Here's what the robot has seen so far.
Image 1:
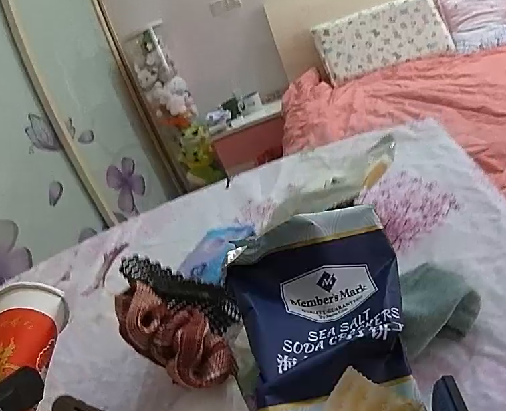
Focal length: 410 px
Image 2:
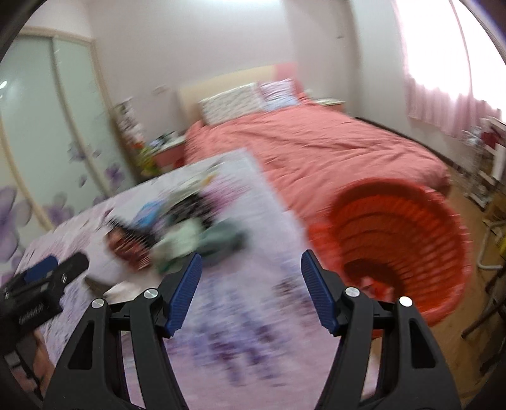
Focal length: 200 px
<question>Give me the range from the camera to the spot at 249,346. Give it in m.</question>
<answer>0.15m.</answer>
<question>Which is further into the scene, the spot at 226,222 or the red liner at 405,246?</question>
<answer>The red liner at 405,246.</answer>
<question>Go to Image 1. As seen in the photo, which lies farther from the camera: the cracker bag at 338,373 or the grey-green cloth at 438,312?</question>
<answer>The grey-green cloth.</answer>
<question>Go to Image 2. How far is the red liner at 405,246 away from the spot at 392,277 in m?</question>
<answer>0.09m.</answer>
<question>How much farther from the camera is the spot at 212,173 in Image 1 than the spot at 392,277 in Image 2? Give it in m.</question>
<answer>2.00m.</answer>
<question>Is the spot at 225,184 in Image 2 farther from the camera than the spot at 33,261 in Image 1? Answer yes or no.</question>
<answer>No.</answer>
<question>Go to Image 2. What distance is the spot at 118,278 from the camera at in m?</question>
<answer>0.24m.</answer>
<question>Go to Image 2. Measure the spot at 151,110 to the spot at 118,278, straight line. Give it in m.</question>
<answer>2.25m.</answer>
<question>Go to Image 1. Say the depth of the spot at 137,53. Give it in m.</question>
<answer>2.17m.</answer>
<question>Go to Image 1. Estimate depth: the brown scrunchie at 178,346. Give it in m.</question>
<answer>0.20m.</answer>
